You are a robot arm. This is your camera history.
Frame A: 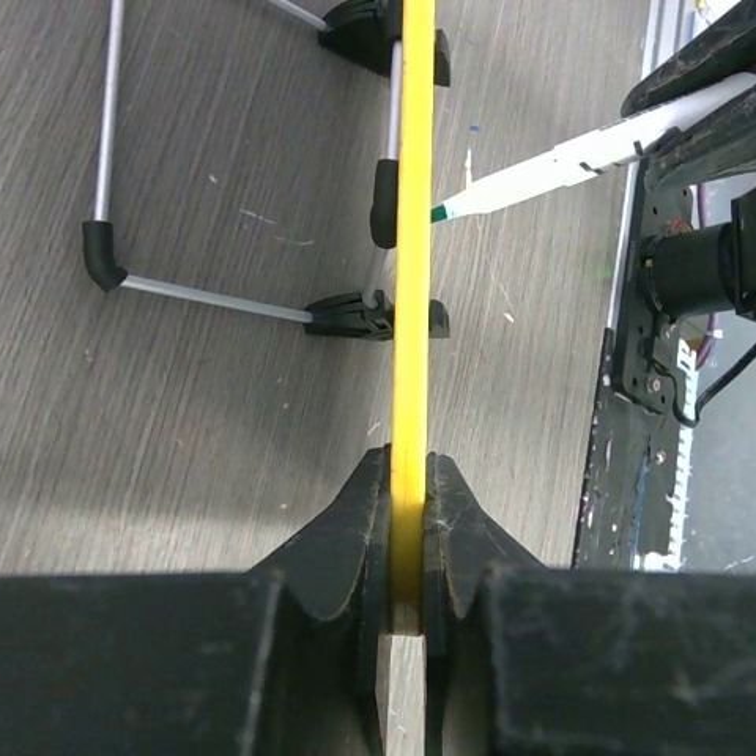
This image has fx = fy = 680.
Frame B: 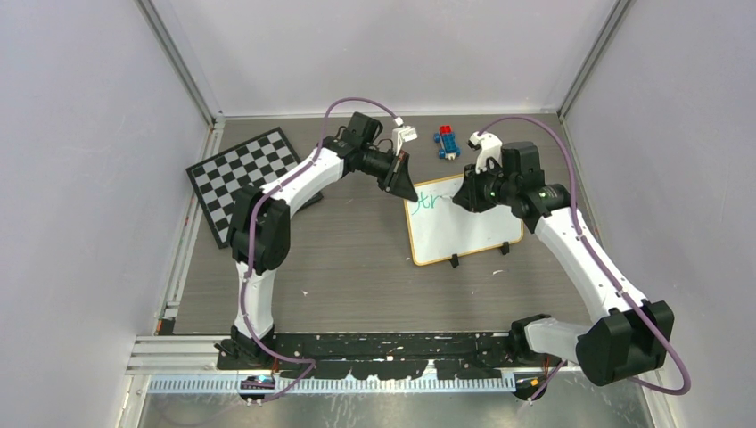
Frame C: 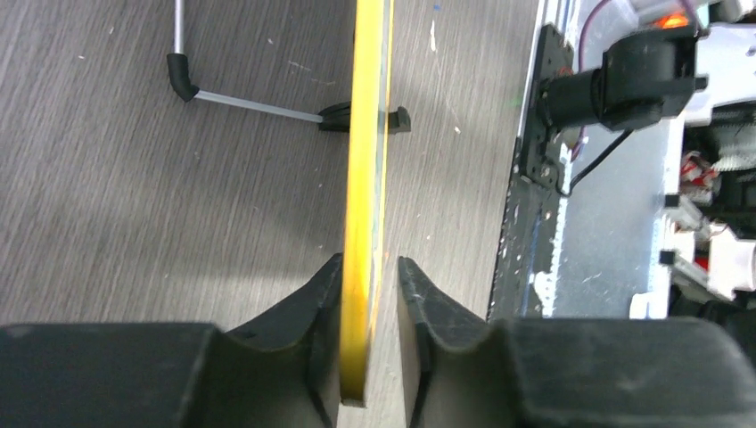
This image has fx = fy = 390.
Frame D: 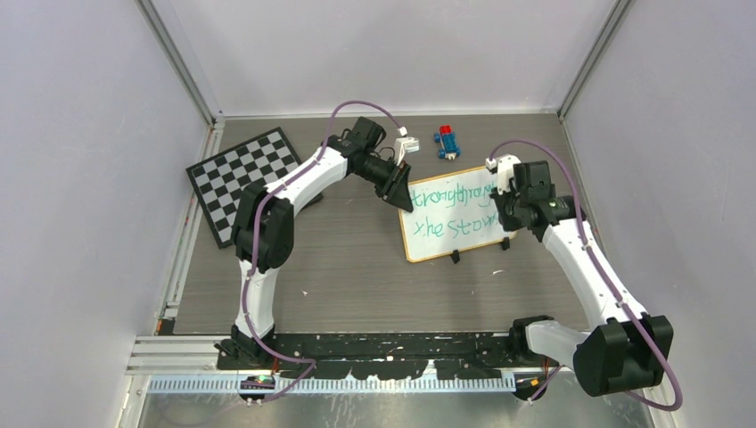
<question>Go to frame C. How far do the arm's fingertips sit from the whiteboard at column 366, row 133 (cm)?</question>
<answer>About 7.5 cm straight-line.</answer>
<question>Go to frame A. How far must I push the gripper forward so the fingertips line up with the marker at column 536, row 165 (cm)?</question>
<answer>Estimated 5.6 cm.</answer>
